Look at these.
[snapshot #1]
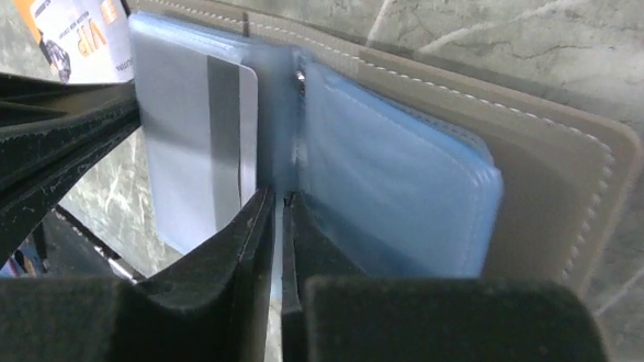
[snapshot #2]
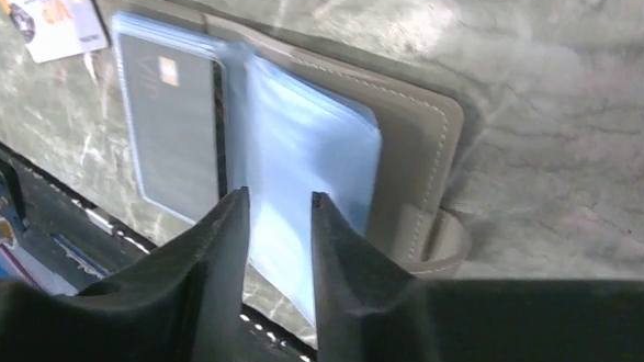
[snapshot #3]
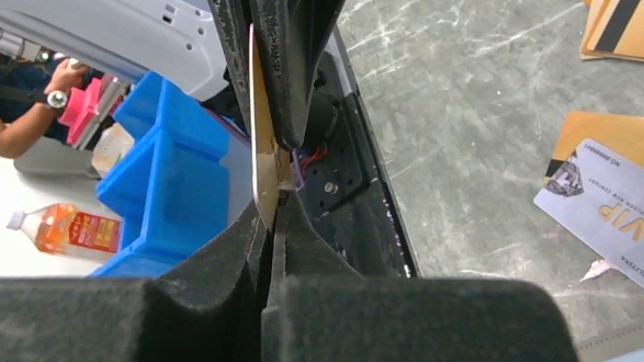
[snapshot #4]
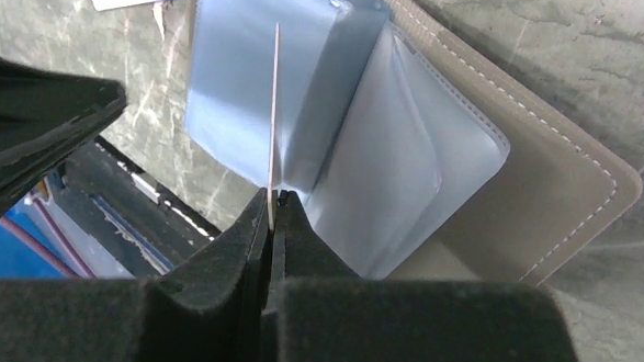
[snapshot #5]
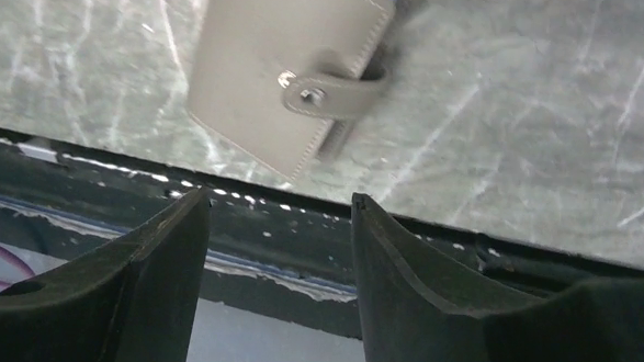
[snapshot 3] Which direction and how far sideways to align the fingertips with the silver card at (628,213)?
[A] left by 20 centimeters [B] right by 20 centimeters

B

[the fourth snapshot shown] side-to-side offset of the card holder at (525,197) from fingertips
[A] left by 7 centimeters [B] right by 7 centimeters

B

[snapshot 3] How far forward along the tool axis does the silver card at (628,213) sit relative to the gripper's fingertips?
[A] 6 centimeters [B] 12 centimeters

A

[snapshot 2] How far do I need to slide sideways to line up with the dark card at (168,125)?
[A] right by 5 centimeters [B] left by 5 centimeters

B

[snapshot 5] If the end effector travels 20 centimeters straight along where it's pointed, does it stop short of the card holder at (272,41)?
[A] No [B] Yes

A

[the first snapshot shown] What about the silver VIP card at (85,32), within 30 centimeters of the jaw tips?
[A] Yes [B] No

A

